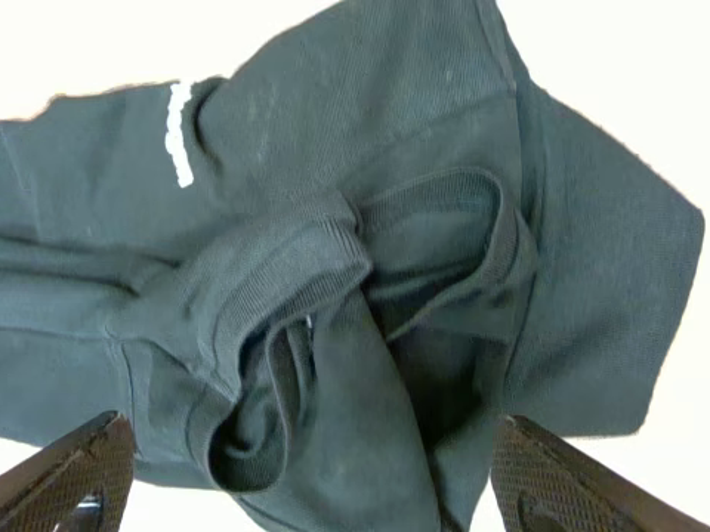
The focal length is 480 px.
Estimate the true distance between pixel [213, 145] and pixel [706, 217]. 19.9 cm
What depth would a depth sensor at the camera report for pixel [666, 482]? 21.4 cm
Range to pixel [577, 373]? 18.5 cm
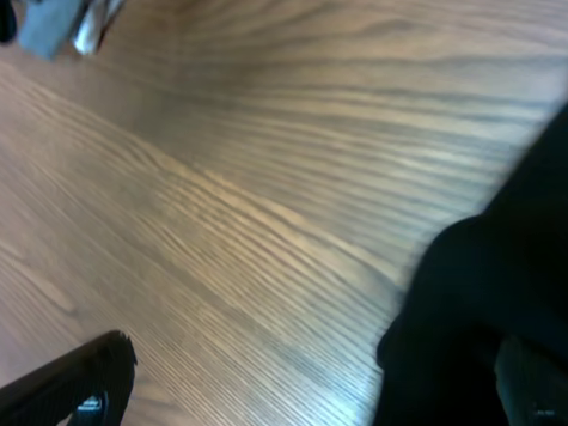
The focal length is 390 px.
Estimate the true distance between pixel [53, 154] and pixel [380, 255]. 32.2 cm
What depth would a depth sensor at the camera report for pixel [343, 299]? 21.3 cm
Range to pixel [380, 255]? 20.1 cm
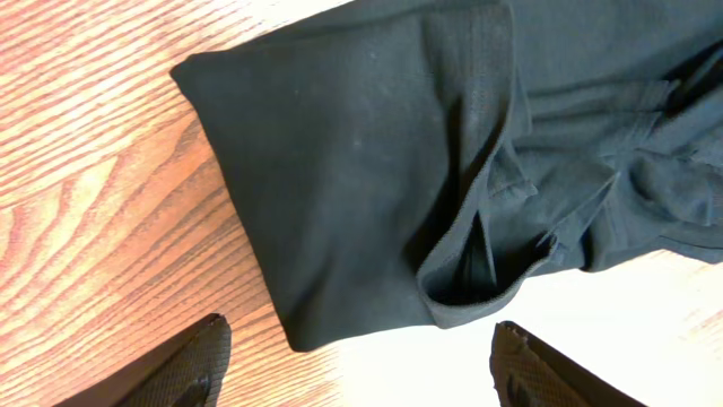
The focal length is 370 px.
Estimate the true distance between pixel [92, 311] and pixel [182, 137]. 12.3 cm
What depth would a depth sensor at the camera report for pixel [669, 159]? 20.1 cm
Range to pixel [182, 270]? 22.0 cm
